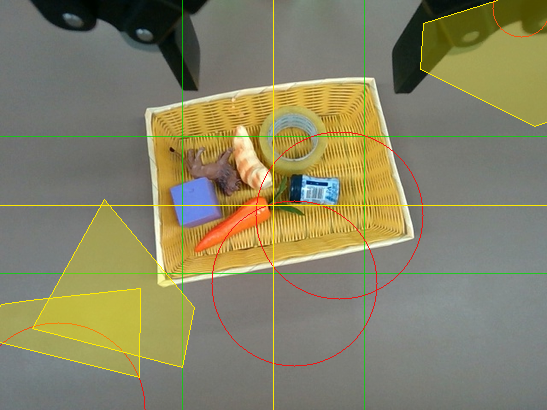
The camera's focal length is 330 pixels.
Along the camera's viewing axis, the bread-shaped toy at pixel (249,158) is 0.538 m out.
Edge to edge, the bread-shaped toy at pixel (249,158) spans 0.039 m.
